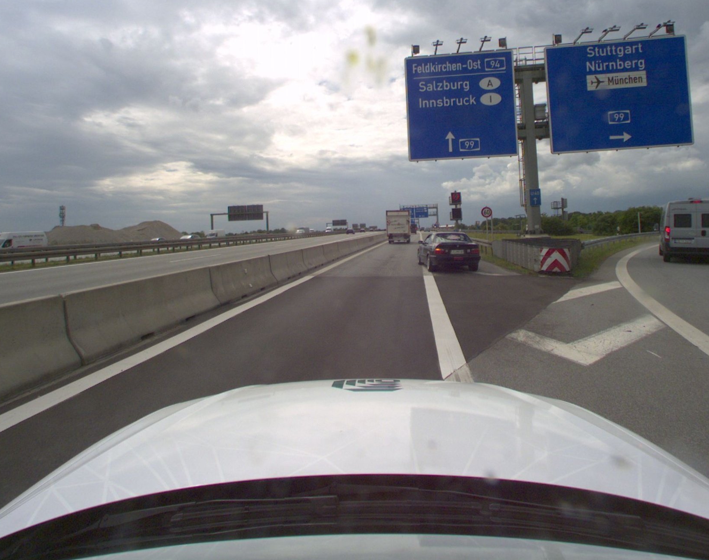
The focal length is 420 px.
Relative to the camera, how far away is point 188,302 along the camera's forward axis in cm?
750

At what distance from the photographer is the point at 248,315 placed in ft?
25.3

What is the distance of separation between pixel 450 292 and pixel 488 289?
1100 millimetres

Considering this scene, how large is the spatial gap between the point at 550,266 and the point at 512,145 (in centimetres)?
1126

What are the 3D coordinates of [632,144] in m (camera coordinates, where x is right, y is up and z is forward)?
(14.24, 6.81, 20.43)

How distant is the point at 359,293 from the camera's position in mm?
9860

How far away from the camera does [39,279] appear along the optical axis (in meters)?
14.8

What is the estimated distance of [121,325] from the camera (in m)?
5.85

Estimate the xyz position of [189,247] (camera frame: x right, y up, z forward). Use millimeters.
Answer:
(-14844, 3002, 37934)

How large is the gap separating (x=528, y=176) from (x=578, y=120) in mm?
3704

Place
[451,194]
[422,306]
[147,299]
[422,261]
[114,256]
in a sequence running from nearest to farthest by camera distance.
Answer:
1. [147,299]
2. [422,306]
3. [422,261]
4. [114,256]
5. [451,194]

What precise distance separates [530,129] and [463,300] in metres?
16.7

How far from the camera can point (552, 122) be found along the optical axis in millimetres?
20756

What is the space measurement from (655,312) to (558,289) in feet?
8.21

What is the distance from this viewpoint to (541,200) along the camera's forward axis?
71.3 feet

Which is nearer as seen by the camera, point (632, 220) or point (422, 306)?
point (422, 306)

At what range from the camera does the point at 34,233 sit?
43.6 meters

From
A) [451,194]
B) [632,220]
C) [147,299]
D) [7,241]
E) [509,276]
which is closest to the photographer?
[147,299]

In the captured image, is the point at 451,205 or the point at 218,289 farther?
the point at 451,205

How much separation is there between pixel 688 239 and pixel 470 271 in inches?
372

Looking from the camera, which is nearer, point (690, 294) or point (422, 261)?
point (690, 294)

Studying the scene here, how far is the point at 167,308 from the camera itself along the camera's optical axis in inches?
273

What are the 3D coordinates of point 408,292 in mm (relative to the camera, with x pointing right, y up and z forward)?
(1273, -262, 9790)
